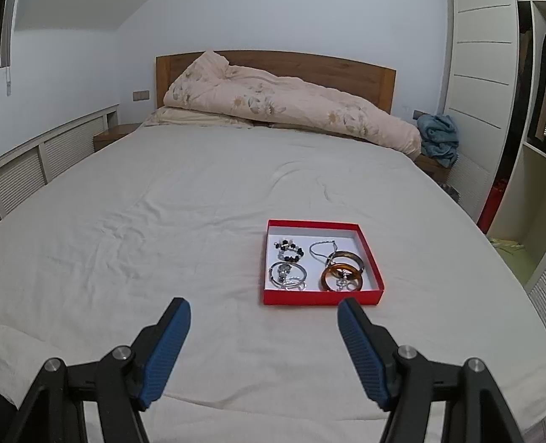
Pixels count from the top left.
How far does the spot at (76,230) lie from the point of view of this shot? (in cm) 52.7 cm.
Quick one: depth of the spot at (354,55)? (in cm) 157.1 cm.
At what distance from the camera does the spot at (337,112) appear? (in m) 1.390 m.
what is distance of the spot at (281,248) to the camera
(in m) 0.523 m.
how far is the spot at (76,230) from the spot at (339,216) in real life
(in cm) 69.6 cm.
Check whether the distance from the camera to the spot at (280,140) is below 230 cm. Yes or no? Yes.
